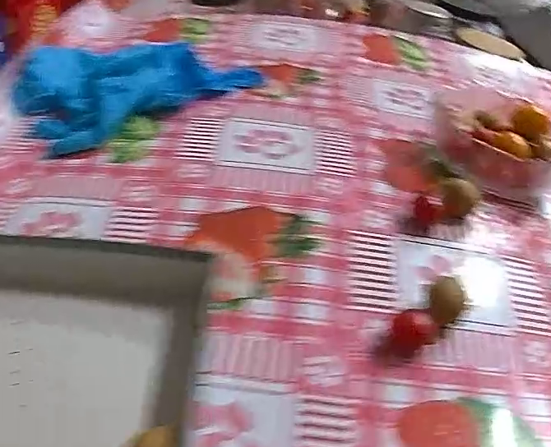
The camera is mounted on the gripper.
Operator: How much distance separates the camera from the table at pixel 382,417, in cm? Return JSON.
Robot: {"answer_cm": 22.2}
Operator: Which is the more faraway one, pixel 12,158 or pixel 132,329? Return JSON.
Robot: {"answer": "pixel 12,158"}
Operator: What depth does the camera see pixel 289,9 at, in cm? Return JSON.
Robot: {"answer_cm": 77.2}
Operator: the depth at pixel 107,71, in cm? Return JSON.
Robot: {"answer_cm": 42.1}
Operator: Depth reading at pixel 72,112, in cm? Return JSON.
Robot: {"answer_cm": 39.4}
